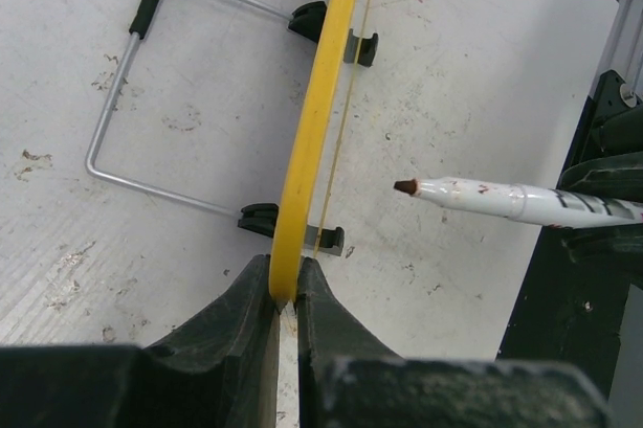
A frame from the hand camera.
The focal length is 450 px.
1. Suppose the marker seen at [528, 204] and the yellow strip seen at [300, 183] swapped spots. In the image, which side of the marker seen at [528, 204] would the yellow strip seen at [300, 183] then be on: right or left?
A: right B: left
A
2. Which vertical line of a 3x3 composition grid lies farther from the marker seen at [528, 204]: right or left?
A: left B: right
A
